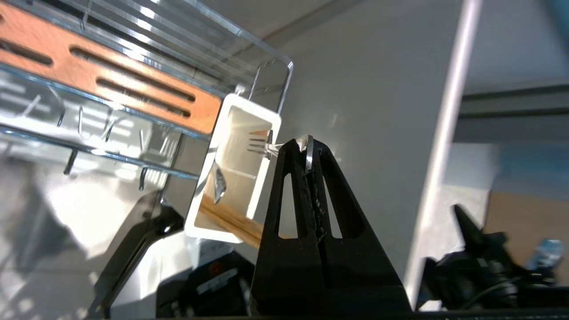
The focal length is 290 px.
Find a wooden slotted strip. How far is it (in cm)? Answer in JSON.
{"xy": [28, 32], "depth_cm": 23.6}
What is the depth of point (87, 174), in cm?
79.9
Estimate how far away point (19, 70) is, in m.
0.24
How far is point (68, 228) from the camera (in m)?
0.78
